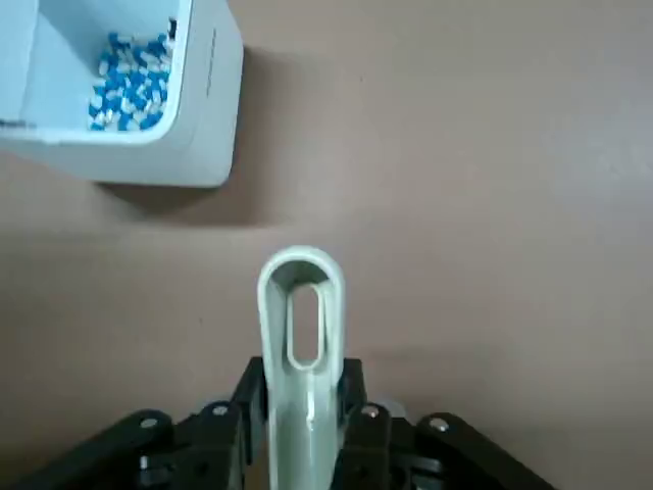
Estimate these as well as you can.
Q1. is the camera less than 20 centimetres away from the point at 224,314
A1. nope

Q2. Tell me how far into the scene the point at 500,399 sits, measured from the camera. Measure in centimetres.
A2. approximately 31.0 centimetres

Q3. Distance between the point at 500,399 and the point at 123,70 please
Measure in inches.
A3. approximately 16.8 inches

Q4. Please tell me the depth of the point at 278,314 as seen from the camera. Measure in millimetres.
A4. approximately 146 millimetres

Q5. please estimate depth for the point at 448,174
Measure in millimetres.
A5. approximately 331 millimetres

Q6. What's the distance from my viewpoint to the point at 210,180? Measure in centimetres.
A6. approximately 32.0 centimetres

